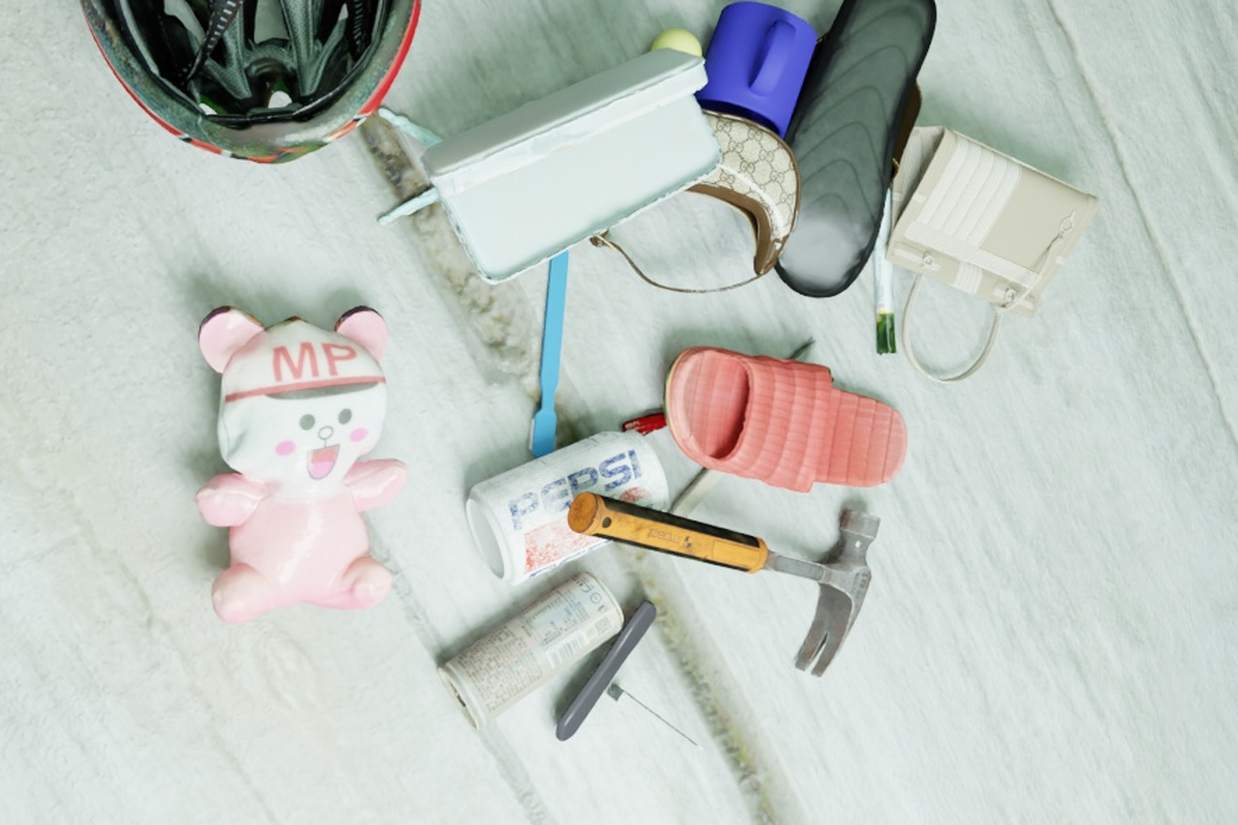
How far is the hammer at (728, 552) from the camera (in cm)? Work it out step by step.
Opposite edges: (576, 497), (835, 657)
Real span across the line of sight ≈ 23.0 cm
Span in the image = √((835 - 576)² + (657 - 497)²) = 304 px
Focal length ≈ 1280 px
Depth = focal length · real span / span in the image = 1280 · 23.0 / 304 = 96.8 cm
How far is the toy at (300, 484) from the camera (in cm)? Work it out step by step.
Opposite edges: (234, 307), (238, 623)
Real span across the line of sight ≈ 21.6 cm
Span in the image = √((238 - 234)² + (623 - 307)²) = 316 px
Depth = focal length · real span / span in the image = 1280 · 21.6 / 316 = 87.5 cm
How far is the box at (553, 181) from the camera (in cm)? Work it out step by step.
Opposite edges: (444, 209), (707, 78)
Real span across the line of sight ≈ 21.2 cm
Span in the image = √((707 - 444)² + (209 - 78)²) = 294 px
Depth = focal length · real span / span in the image = 1280 · 21.2 / 294 = 92.3 cm
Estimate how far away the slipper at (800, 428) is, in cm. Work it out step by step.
Opposite edges: (664, 400), (906, 442)
Real span across the line of sight ≈ 19.6 cm
Span in the image = √((906 - 664)² + (442 - 400)²) = 246 px
Depth = focal length · real span / span in the image = 1280 · 19.6 / 246 = 102.0 cm
